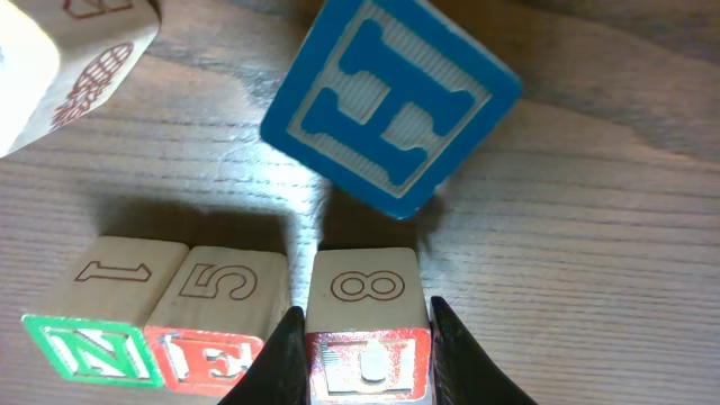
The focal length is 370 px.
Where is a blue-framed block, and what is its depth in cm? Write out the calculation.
Location: (398, 93)
Opposite edges: (303, 45), (473, 150)
Apparent size = sqrt((473 - 303)**2 + (150 - 45)**2) = 200 px
Actual size ~ 3.0 cm
Depth = focal length * actual size / apparent size = 370 * 3.0 / 200 = 5.5 cm
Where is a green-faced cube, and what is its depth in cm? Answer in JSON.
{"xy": [86, 322], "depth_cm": 9.0}
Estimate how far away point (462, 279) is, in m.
0.116
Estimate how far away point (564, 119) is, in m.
0.085
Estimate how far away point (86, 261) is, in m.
0.106
